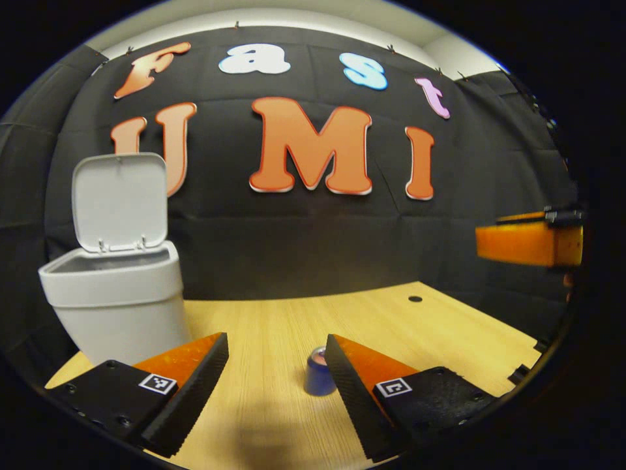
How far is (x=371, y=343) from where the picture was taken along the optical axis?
1.584ft

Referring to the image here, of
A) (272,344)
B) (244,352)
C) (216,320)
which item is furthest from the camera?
(216,320)

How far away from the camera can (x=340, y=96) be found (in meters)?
0.570

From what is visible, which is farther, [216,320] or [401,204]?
[401,204]

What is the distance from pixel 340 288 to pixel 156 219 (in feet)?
2.161

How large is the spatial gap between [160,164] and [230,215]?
0.282 meters

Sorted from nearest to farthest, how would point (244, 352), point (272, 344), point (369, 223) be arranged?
point (244, 352)
point (272, 344)
point (369, 223)

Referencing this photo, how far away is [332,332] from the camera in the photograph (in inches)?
21.54

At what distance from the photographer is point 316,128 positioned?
56.8cm

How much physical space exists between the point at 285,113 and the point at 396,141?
16.51 inches

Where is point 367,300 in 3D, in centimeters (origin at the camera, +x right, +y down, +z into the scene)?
(21.5, 27.7, 74.2)

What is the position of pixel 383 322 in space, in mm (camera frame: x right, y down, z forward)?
(235, 308, 583)

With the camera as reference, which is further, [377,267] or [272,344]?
[377,267]

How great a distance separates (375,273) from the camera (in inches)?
30.95

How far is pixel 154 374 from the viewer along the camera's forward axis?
0.054 metres

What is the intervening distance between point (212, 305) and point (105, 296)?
0.548 m

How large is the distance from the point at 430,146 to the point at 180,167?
3.092ft

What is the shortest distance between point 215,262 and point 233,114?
542 mm

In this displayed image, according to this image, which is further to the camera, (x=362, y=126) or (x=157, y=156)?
(x=362, y=126)

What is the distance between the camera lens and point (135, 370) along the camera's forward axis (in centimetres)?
4.9

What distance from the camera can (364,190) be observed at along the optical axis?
65.6 cm

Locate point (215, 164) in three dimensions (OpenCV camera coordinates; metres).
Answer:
(-0.274, -0.238, 0.526)

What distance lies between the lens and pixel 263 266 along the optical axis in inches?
26.18
